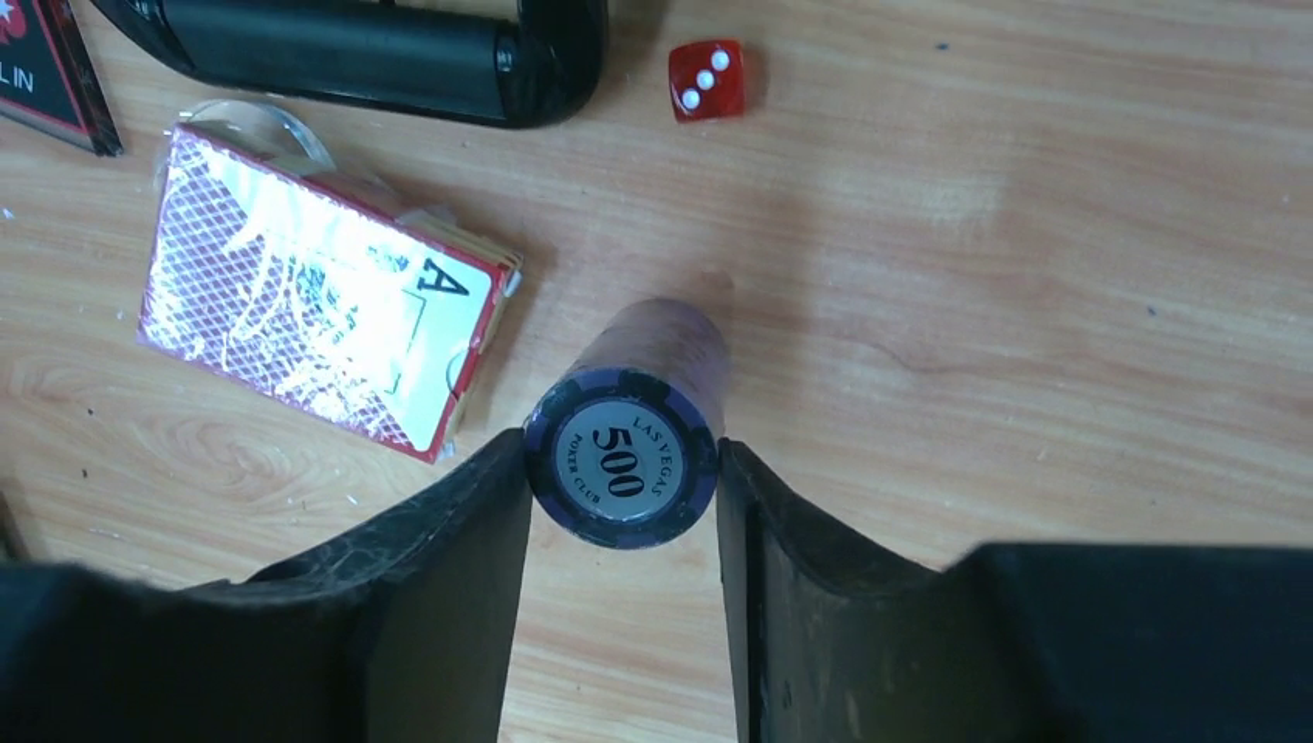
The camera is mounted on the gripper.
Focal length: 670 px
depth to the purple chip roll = 0.130 m
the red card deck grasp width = 0.090 m
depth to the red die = 0.156 m
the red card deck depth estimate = 0.182 m
